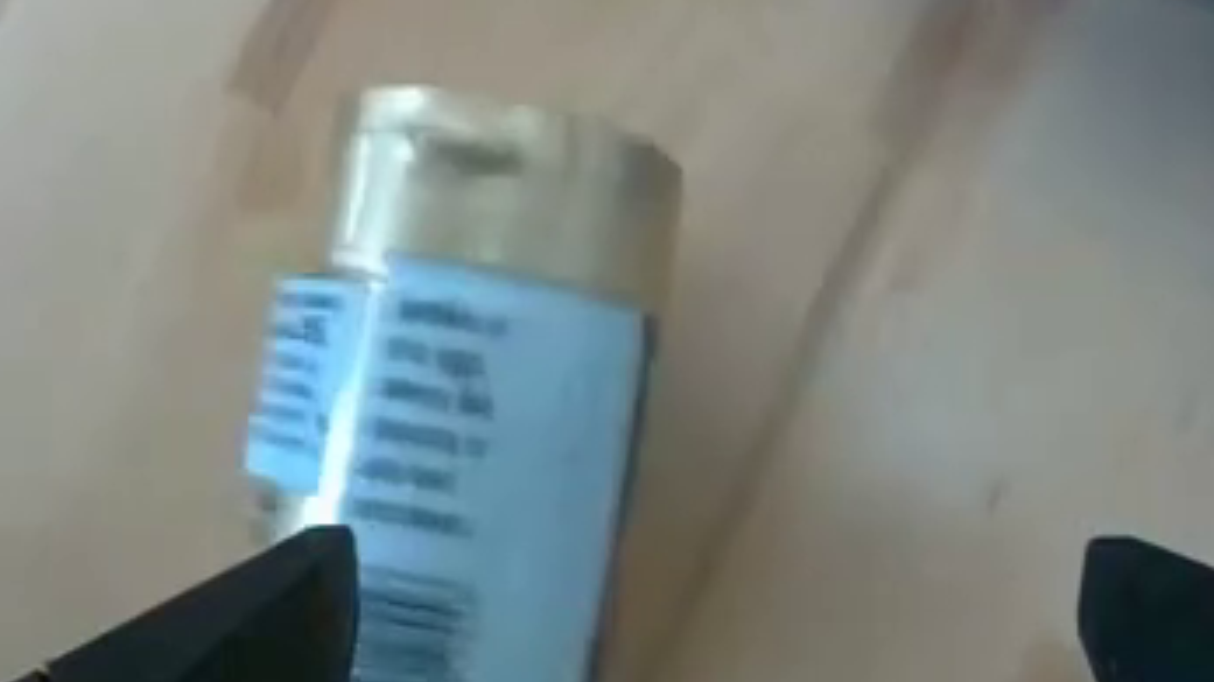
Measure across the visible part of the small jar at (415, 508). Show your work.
Real size ≈ 5.1 cm
Endpoints: (253, 478), (614, 546)
Size in pixels = √((614 - 253)² + (546 - 478)²) = 367 px
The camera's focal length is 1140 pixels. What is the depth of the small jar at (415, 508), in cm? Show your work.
Distance = focal length · real size / size in pixels = 1140 · 5.1 / 367 = 15.8 cm
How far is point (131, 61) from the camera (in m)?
0.21
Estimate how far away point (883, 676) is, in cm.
20.2
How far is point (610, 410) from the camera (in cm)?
15.9
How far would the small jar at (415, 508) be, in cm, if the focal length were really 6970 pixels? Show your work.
Distance = focal length · real size / size in pixels = 6970 · 5.1 / 367 = 96.9 cm
